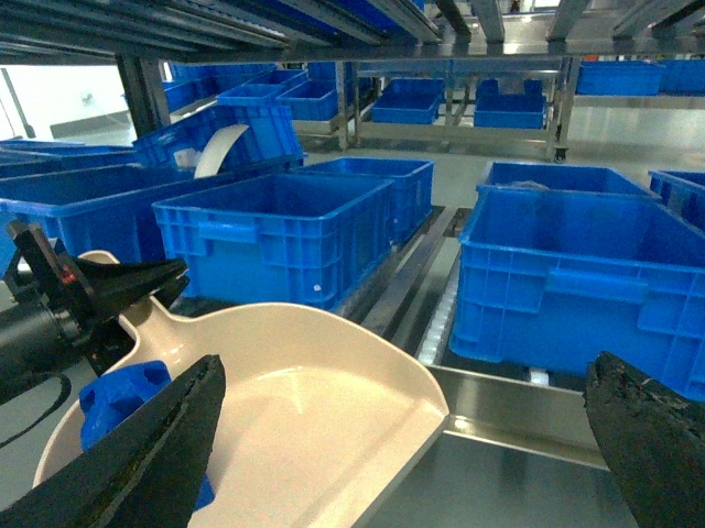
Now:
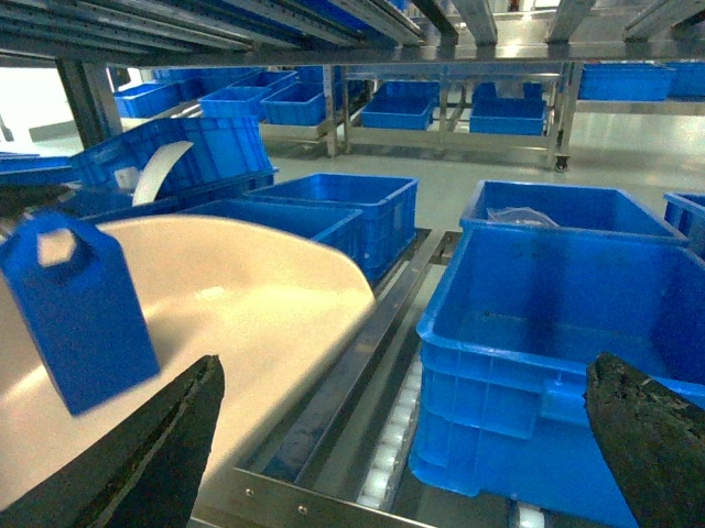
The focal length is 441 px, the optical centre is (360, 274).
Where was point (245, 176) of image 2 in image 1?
[282, 158]
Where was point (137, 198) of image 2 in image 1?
[199, 172]
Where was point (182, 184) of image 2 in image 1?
[234, 162]
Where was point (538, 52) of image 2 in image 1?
[539, 49]
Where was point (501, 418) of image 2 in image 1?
[518, 299]
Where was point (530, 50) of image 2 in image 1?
[532, 47]
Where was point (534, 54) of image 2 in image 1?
[537, 51]
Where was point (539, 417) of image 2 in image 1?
[544, 294]
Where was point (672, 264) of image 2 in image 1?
[649, 217]
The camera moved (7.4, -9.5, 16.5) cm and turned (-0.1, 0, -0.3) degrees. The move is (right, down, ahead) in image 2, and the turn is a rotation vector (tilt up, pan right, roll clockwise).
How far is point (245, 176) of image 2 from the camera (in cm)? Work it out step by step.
Same point in image 1: (282, 158)
Lens distortion: small
Without the rotation = (282, 158) rotated by (0.1, 0, 0.3) degrees = (283, 157)
Disparity in x = 283 - 245 = 38 px
Pixels from centre = 283 - 360 = -77 px
Depth = (focal length * move right - pixels from centre * move ahead) / disparity = (441 * 7.4 - (-77) * 16.5) / 38 = (3263.4 - (-1270.5)) / 38 = 4533.9 / 38 = 119.3 cm
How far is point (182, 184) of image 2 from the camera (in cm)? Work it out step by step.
Same point in image 1: (234, 162)
Lens distortion: small
Without the rotation = (234, 162) rotated by (0.1, 0, 0.3) degrees = (235, 161)
Disparity in x = 235 - 182 = 53 px
Pixels from centre = 235 - 360 = -125 px
Depth = (focal length * move right - pixels from centre * move ahead) / disparity = (441 * 7.4 - (-125) * 16.5) / 53 = (3263.4 - (-2062.5)) / 53 = 5325.9 / 53 = 100.5 cm
